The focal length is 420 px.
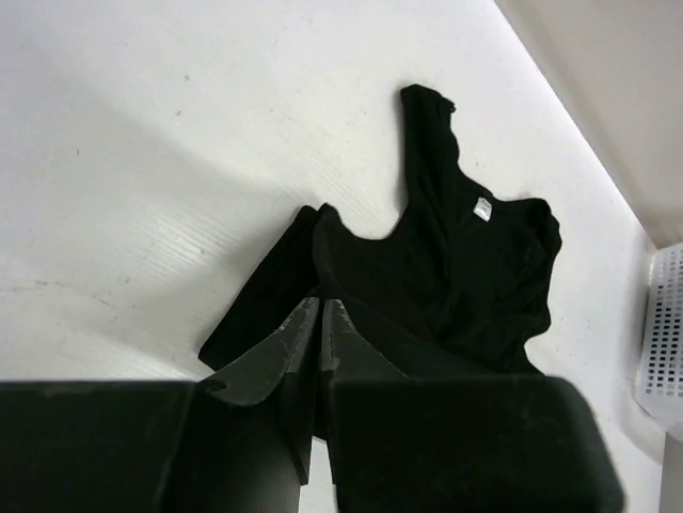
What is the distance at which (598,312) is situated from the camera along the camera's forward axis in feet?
1.894

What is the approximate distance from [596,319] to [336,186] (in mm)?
462

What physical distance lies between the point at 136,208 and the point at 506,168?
15.25 inches

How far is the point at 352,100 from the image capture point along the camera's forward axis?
1.109 feet

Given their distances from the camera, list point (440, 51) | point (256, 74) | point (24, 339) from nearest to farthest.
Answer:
point (24, 339) → point (256, 74) → point (440, 51)

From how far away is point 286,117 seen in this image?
30.0 cm

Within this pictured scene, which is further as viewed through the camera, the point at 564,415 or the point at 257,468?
the point at 257,468

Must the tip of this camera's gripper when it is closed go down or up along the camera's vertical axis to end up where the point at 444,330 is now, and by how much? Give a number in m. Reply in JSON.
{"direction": "down", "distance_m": 0.045}

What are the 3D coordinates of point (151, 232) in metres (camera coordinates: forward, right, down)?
(0.242, -0.107, -0.017)

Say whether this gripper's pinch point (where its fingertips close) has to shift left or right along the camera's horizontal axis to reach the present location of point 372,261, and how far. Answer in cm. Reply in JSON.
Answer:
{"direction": "right", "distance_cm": 3.6}

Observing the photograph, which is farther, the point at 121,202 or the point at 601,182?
the point at 601,182

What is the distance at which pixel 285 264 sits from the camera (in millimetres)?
289

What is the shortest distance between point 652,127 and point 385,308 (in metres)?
0.516

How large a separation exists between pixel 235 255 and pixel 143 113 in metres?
0.100

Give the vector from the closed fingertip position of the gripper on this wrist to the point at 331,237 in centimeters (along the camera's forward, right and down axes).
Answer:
(15.6, 0.3, -3.5)

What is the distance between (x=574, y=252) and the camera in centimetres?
54.7

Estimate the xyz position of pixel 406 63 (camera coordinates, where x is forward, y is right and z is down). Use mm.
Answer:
(378, 66, -181)

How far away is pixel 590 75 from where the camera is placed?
538 millimetres

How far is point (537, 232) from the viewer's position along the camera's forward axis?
0.473 m

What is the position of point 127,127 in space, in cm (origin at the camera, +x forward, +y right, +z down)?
(23.7, -11.9, -7.7)

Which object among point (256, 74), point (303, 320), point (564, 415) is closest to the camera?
point (564, 415)

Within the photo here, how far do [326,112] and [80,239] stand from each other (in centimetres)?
19.4

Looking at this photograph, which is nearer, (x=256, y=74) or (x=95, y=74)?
(x=95, y=74)

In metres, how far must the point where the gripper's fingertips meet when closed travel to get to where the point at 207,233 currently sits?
0.138

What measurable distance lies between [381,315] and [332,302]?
0.600 feet

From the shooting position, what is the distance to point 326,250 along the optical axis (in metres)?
0.295

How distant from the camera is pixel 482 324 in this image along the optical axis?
0.409 meters
